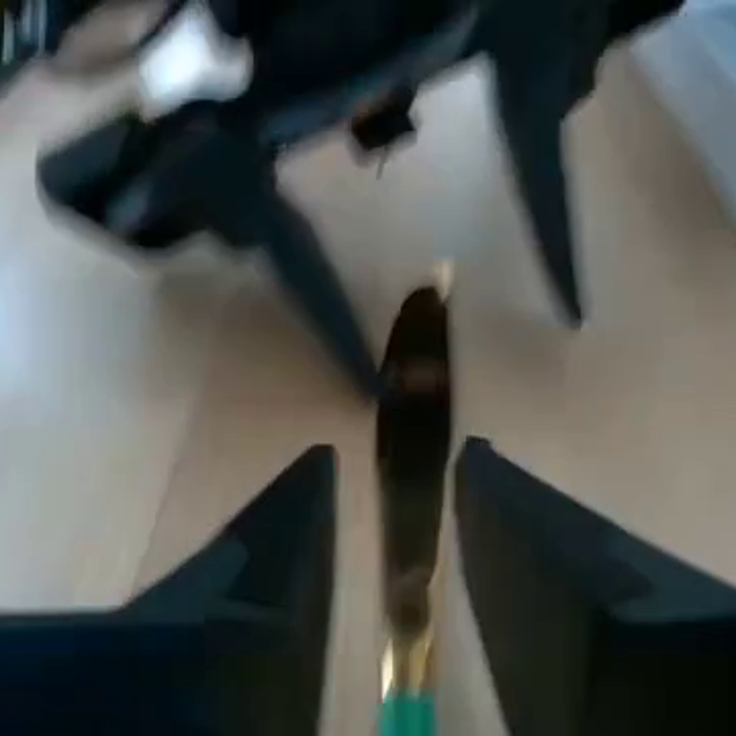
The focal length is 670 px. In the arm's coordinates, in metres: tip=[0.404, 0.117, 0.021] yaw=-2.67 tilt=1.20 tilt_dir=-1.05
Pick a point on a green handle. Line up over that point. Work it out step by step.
Green handle: at (405, 708)
Spot straight below the gripper: (404, 589)
Error right in the image ~ -0.002 m
Error up in the image ~ -0.023 m
Image right, in the arm's axes = (cos(yaw), sin(yaw)) = (cos(-2.67), sin(-2.67)) = (-0.891, -0.454)
Image up, in the arm's axes = (-sin(yaw), cos(yaw)) = (0.454, -0.891)
Move = error right * image right + error up * image up = -0.002 * (-0.891, -0.454) + (-0.023) * (0.454, -0.891) = (-0.009, 0.021) m
New position = tip + move = (0.404, 0.117) + (-0.009, 0.021) = (0.395, 0.138) m
Distance to move = sqrt((-0.009)**2 + 0.021**2) = 0.023 m
Lined up already (within 0.02 m)? 0.023 >= 0.02, so no
